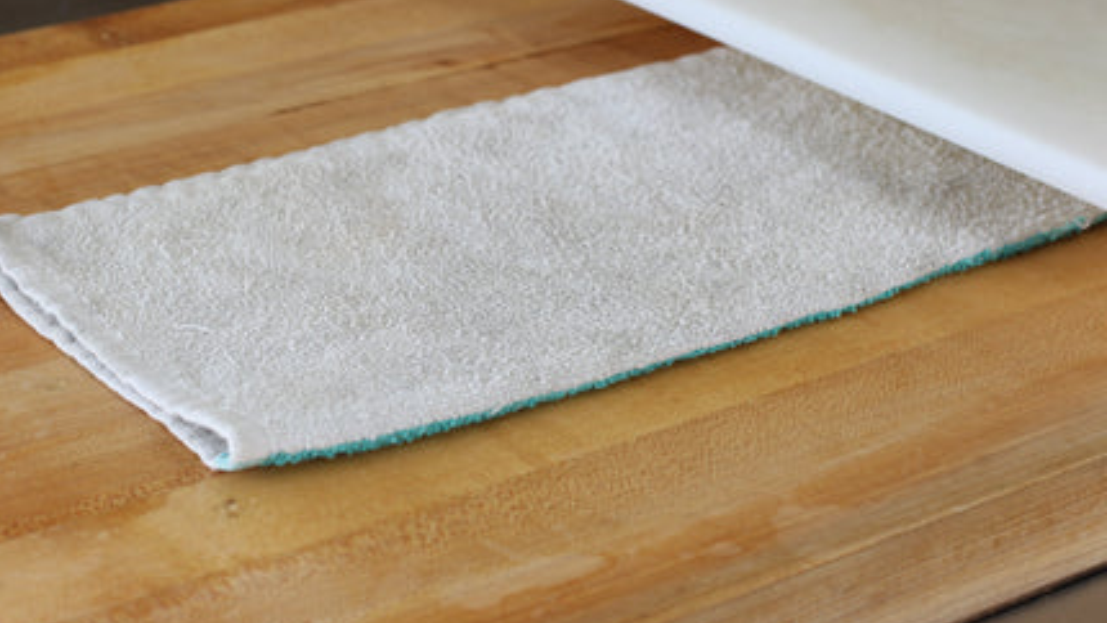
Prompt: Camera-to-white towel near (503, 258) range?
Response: 75.4 cm

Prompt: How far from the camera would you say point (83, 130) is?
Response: 84.2 cm

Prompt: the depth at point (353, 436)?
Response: 66.5 cm

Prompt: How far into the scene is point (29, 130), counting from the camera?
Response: 84.1 cm

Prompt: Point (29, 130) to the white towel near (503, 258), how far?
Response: 18.0 cm

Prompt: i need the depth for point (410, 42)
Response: 92.1 cm

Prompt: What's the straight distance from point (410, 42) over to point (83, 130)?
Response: 13.4 cm

